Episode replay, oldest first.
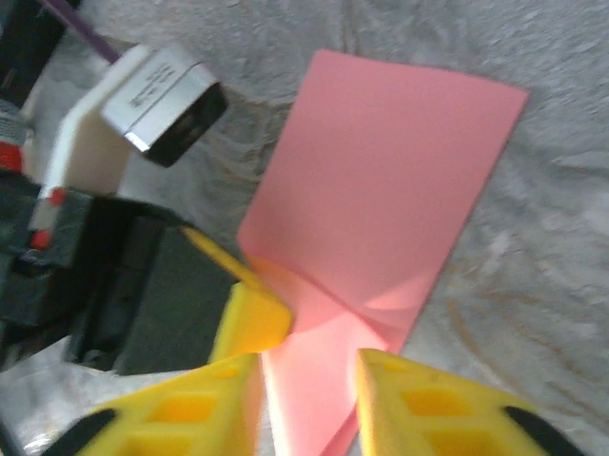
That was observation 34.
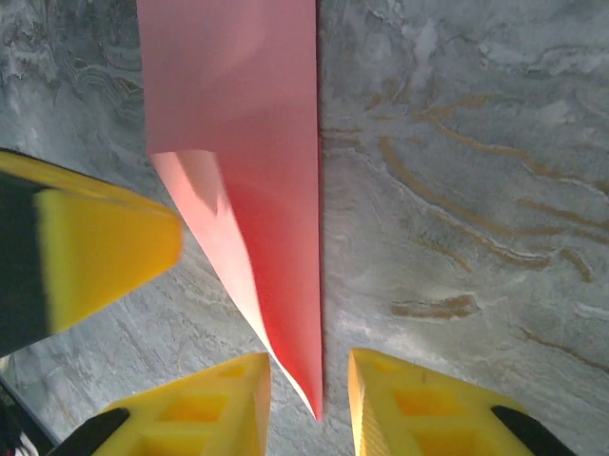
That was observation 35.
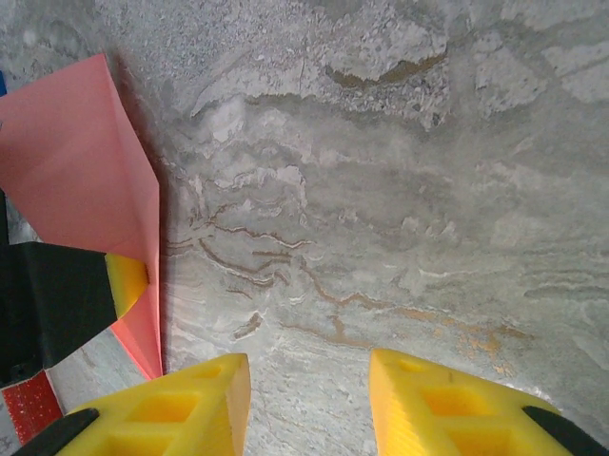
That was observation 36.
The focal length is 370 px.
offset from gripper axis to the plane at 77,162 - left 14.9 cm / up 0.9 cm
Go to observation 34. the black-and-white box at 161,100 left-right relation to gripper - left
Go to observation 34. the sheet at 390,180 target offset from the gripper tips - right 3.5 cm / up 2.3 cm / forward 8.0 cm
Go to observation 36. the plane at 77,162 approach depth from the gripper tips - 16.7 cm
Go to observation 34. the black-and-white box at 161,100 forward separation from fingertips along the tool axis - 7.8 cm
